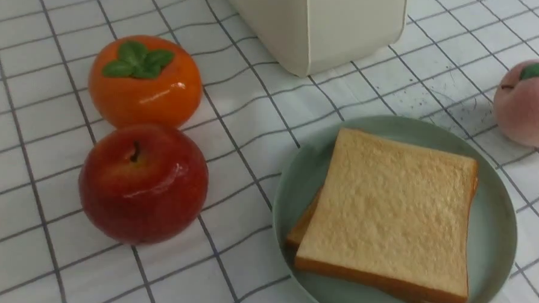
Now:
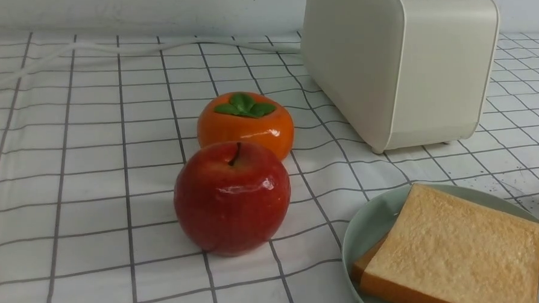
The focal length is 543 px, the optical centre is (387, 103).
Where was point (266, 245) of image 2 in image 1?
[195, 221]
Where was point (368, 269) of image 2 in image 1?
[300, 251]
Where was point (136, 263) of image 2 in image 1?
[61, 267]
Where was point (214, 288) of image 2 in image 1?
[148, 284]
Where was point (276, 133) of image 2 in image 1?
[181, 85]
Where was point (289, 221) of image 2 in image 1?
[215, 186]
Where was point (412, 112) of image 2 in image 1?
[330, 37]
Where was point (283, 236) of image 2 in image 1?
[210, 204]
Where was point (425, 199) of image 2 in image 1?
[353, 147]
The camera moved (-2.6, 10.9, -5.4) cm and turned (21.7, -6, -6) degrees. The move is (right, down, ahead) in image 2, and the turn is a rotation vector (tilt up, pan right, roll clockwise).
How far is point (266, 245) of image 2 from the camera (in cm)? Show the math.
In image 1: (195, 221)
Lens distortion: small
With the camera's turn undone = (195, 221) rotated by (-21.7, 6, 6) degrees = (207, 437)
Shift in y = 437 − 245 = 192 px
Pixels from centre = 437 − 103 = 334 px
Depth = (focal length × move down − pixels from centre × move ahead) / shift = (543 × 10.9 − 334 × (-5.4)) / 192 = (5918.7 − (-1803.6)) / 192 = 7722.3 / 192 = 40.2 cm
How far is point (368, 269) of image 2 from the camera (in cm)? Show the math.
In image 1: (300, 251)
Lens distortion: small
With the camera's turn undone = (300, 251) rotated by (-21.7, 6, 6) degrees = (317, 497)
Shift in y = 497 − 269 = 228 px
Pixels from centre = 497 − 103 = 394 px
Depth = (focal length × move down − pixels from centre × move ahead) / shift = (543 × 10.9 − 394 × (-5.4)) / 228 = (5918.7 − (-2127.6)) / 228 = 8046.3 / 228 = 35.3 cm
